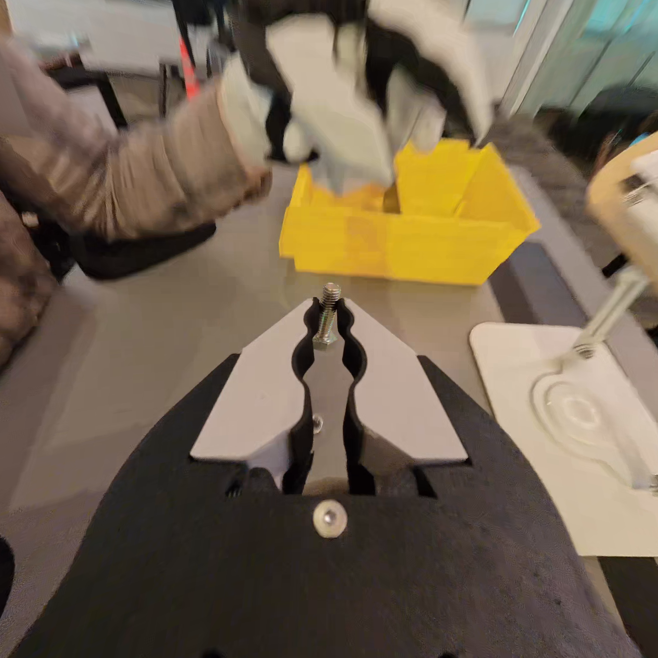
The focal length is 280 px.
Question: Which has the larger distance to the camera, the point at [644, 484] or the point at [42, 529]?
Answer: The point at [644, 484].

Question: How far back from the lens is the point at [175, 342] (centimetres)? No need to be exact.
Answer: 31 cm.

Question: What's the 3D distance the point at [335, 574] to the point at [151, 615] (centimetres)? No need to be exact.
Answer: 3 cm.

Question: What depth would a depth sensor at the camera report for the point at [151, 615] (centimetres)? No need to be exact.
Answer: 4 cm.

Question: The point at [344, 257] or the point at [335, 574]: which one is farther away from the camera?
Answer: The point at [344, 257].

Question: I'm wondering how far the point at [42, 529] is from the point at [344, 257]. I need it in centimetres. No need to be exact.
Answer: 38 cm.

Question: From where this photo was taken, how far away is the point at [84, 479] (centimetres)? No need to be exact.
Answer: 23 cm.

